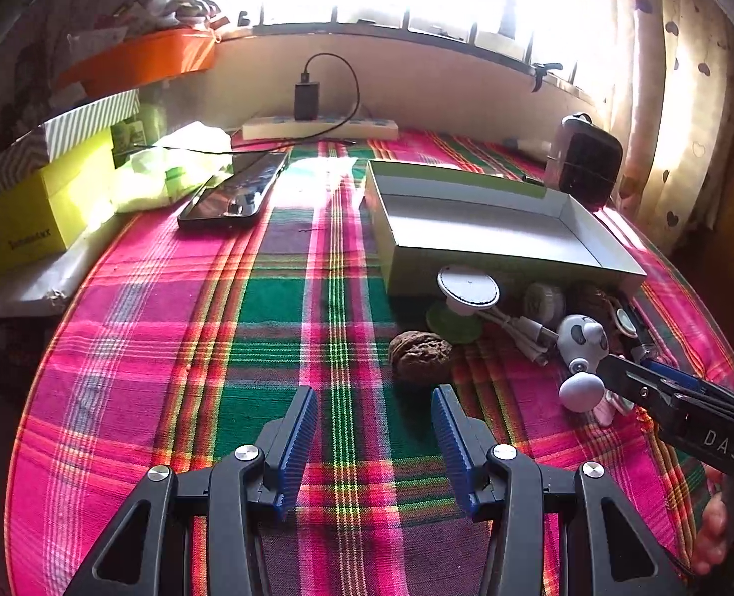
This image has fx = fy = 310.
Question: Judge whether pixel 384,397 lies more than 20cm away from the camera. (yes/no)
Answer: no

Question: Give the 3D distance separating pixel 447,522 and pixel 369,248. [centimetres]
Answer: 18

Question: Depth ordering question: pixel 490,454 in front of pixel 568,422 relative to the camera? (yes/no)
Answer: yes

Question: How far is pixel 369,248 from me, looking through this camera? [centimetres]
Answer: 22

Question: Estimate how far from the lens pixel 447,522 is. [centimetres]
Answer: 9

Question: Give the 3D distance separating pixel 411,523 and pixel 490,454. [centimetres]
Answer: 5

